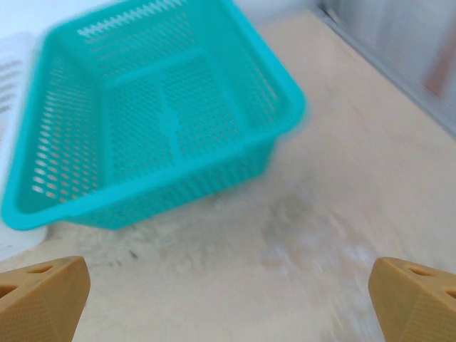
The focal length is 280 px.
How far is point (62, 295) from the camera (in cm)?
8.2
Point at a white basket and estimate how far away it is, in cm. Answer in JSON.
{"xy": [16, 46], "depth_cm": 42.2}
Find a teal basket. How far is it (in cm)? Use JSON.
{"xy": [160, 103], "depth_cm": 41.4}
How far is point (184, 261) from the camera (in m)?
0.28
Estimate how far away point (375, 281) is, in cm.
9.2
